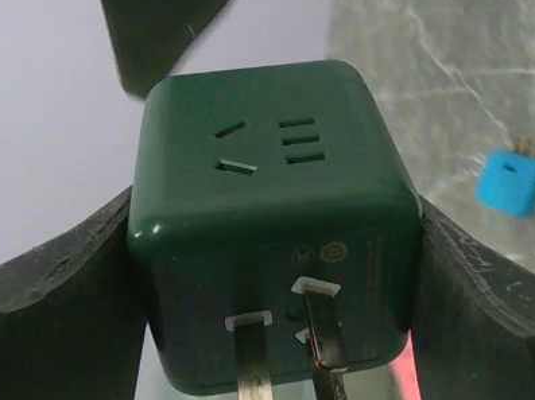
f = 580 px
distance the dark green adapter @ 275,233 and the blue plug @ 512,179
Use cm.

roughly 48.8 centimetres

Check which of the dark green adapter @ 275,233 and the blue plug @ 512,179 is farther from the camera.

the blue plug

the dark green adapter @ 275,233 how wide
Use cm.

roughly 5.3 centimetres

